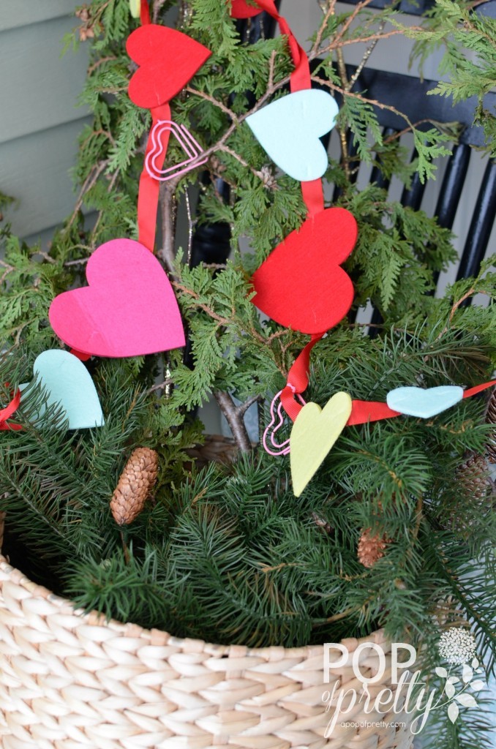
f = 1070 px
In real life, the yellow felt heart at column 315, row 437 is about 3 in long.
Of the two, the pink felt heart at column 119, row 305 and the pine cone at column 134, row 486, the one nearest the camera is the pine cone.
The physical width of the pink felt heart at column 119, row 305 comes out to 4 in.
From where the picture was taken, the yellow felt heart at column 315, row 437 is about 30 in away.
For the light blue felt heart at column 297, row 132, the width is 3 in.
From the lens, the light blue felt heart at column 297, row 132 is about 34 in away.
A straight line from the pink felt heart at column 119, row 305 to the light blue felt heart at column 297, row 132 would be 8 in long.
